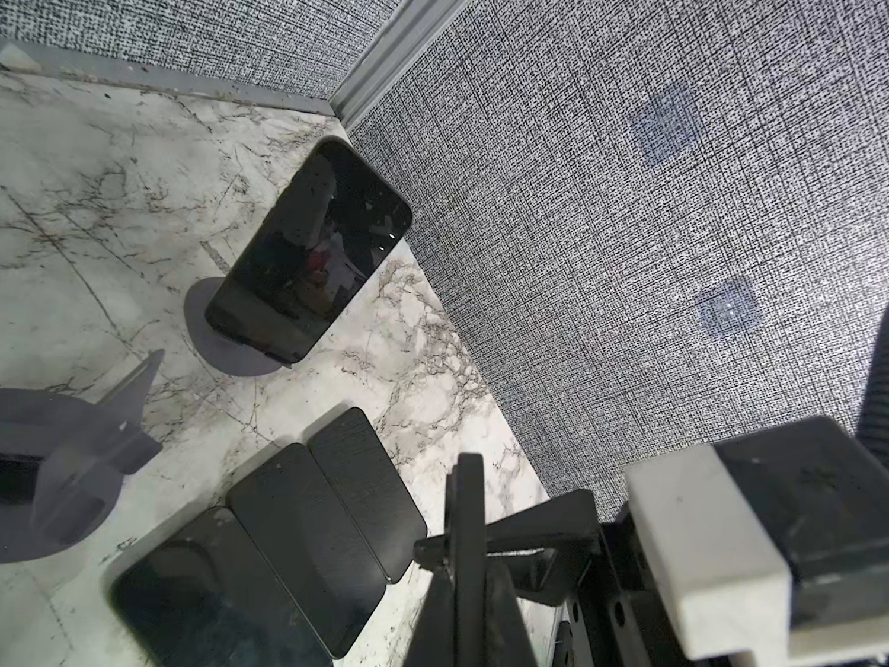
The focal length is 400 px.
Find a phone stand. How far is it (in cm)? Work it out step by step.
Location: (12, 463)
Edge pixels: (11, 388), (48, 555)
Span in pixels = √((48 - 11)² + (555 - 388)²) = 171 px
Physical span ≈ 8.4 cm
Depth = focal length × physical span / span in pixels = 400 × 8.4 / 171 = 19.6 cm
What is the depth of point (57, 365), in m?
0.230
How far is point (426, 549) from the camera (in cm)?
16.3
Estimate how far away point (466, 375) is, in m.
0.589
